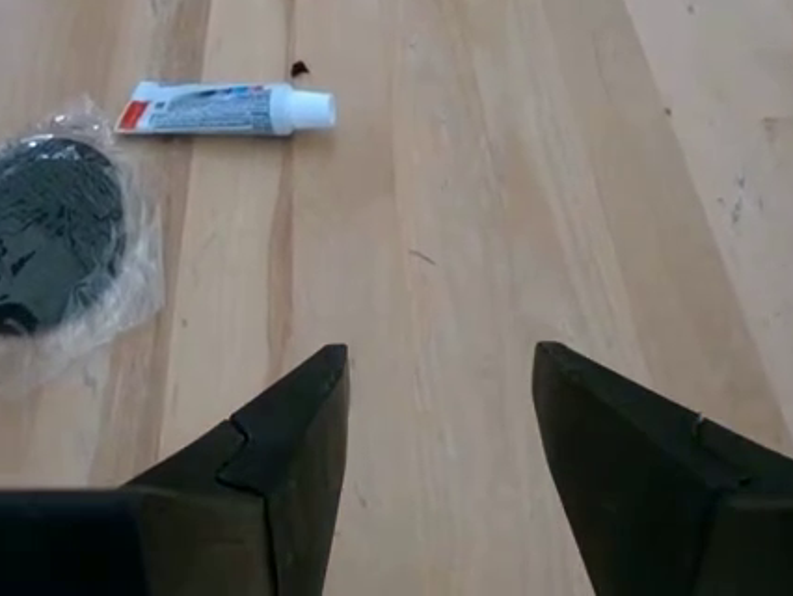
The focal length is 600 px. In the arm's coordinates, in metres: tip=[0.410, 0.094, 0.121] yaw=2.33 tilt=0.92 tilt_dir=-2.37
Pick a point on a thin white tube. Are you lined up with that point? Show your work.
Thin white tube: pixel (229, 108)
Spot straight below the gripper: (420, 500)
Gap right in the image ≈ -0.084 m
Gap up in the image ≈ 0.164 m
Image right, in the arm's axes = (cos(yaw), sin(yaw)) = (cos(2.33), sin(2.33)) = (-0.688, 0.725)
Image up, in the arm's axes = (-sin(yaw), cos(yaw)) = (-0.725, -0.688)
Move = gap right × image right + gap up × image up = -0.084 × (-0.688, 0.725) + 0.164 × (-0.725, -0.688) = (-0.061, -0.174) m
Goal = tip + move = (0.410, 0.094) + (-0.061, -0.174) = (0.349, -0.080) m
Distance to move = √((-0.061)² + (-0.174)²) = 0.184 m
Lined up (within 0.02 m)? 0.184 ≥ 0.02, so no
